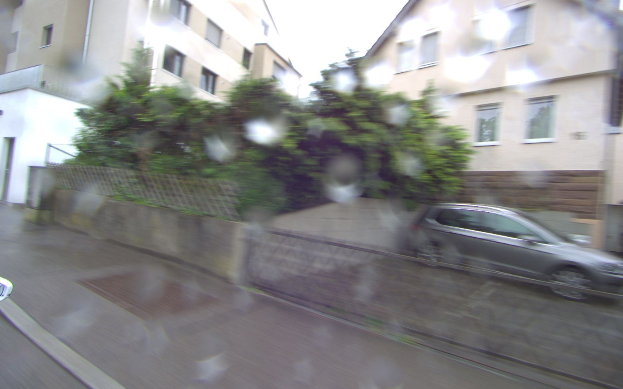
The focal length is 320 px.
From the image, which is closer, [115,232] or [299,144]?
[299,144]

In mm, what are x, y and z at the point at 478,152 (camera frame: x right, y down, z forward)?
(4882, -1428, 9446)

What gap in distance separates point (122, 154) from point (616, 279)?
31.8 feet

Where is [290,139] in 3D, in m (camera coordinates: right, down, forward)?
(-0.36, -0.97, 5.10)

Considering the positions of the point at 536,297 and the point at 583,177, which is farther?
the point at 583,177

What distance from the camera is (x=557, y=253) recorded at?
6215 mm

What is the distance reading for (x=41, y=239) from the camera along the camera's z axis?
20.5 ft

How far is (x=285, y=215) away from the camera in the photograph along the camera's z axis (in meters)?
5.62

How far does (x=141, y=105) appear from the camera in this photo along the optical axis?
21.0 feet

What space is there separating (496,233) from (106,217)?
8306 millimetres

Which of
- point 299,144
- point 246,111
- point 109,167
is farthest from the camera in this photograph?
point 109,167

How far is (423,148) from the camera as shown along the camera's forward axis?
25.1 ft

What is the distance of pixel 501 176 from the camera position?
1056 centimetres

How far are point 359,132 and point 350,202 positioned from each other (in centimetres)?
162

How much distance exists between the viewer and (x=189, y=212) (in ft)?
17.7

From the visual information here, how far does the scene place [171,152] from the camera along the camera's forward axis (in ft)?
21.0

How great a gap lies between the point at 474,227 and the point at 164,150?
6.84 m

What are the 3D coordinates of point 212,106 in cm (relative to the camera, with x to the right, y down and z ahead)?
(-170, -157, 541)

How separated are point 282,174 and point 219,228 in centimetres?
132

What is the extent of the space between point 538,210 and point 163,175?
946cm

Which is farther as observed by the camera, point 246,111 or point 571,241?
point 571,241

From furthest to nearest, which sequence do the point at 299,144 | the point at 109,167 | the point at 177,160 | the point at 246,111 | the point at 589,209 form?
the point at 589,209 → the point at 109,167 → the point at 177,160 → the point at 299,144 → the point at 246,111

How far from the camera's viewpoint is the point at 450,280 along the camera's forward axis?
22.5 ft
